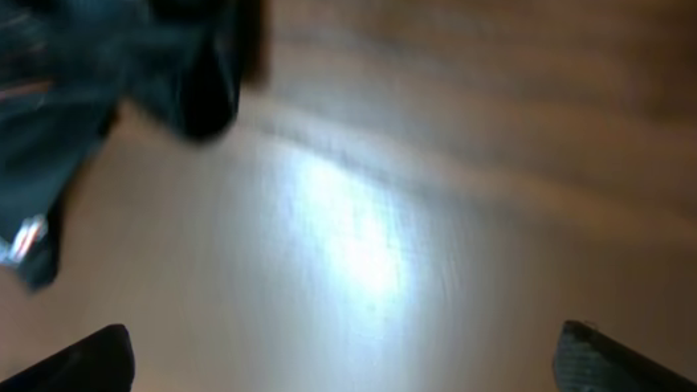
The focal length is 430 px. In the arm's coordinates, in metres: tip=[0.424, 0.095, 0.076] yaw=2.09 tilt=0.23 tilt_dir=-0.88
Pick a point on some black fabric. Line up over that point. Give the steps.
Black fabric: pixel (51, 37)
Going straight down, the gripper lands at: (391, 191)
Gap right in the image: about -0.123 m
Gap up in the image: about 0.057 m
Image right, in the arm's axes = (cos(yaw), sin(yaw)) = (cos(2.09), sin(2.09)) = (-0.496, 0.868)
Image up, in the arm's axes = (-sin(yaw), cos(yaw)) = (-0.868, -0.496)
Move = gap right * image right + gap up * image up = -0.123 * (-0.496, 0.868) + 0.057 * (-0.868, -0.496) = (0.012, -0.135) m
Target = tip + move = (0.424, 0.095) + (0.012, -0.135) = (0.436, -0.040) m
Length of the move = sqrt(0.012^2 + (-0.135)^2) = 0.136 m
Lined up to begin with (within 0.02 m)? 0.136 >= 0.02, so no
